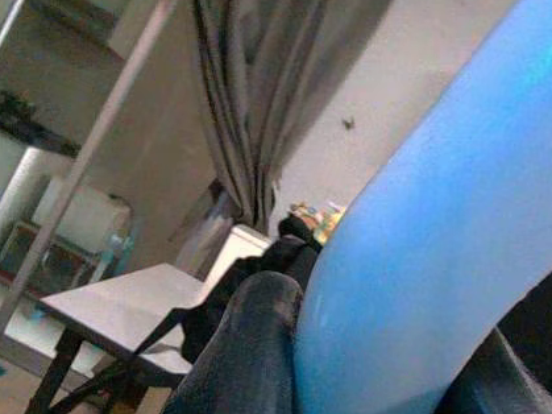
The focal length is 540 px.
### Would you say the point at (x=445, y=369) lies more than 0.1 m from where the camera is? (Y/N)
N

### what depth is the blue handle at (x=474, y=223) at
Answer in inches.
About 2.3 in

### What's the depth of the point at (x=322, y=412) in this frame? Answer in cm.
About 5.9 cm

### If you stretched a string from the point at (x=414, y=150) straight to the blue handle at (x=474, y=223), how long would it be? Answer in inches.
About 0.4 in

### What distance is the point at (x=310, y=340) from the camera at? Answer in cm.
About 6.2 cm

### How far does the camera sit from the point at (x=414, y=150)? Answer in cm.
About 6.2 cm

